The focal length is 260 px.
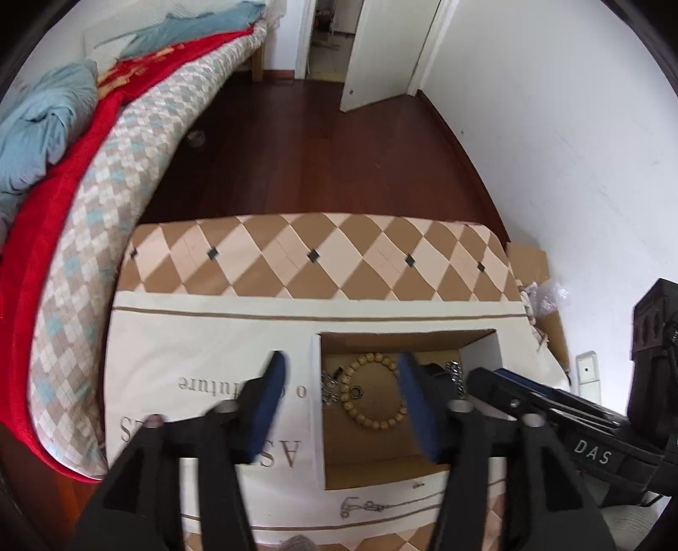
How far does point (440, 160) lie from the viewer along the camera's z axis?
120.6 cm

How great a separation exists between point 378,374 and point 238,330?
0.149 meters

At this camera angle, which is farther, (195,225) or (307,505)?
(195,225)

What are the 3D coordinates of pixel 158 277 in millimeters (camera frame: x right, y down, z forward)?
(-215, -12, 253)

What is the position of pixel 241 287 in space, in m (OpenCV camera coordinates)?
(-0.108, -0.001, 0.268)

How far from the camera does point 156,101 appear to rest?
1.256 feet

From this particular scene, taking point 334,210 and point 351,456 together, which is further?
point 334,210

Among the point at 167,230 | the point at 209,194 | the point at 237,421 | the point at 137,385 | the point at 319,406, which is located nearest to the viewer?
the point at 237,421

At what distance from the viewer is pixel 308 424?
0.728ft

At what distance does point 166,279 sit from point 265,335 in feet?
0.459

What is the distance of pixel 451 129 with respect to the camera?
1.271 m

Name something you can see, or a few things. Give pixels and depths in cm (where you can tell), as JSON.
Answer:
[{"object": "white printed box", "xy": [204, 339], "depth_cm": 23.7}, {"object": "thin chain", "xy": [369, 507]}, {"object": "wooden bead bracelet", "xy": [382, 424]}, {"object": "small ring", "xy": [356, 391]}, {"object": "open door", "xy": [382, 51]}]

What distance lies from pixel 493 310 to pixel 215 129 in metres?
1.405

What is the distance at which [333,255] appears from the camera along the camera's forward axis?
0.304 m

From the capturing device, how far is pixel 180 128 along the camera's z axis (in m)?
0.431

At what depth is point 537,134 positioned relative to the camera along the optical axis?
0.663 meters

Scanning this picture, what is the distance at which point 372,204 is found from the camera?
0.966 m

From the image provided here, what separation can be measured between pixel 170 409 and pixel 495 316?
1.342 ft
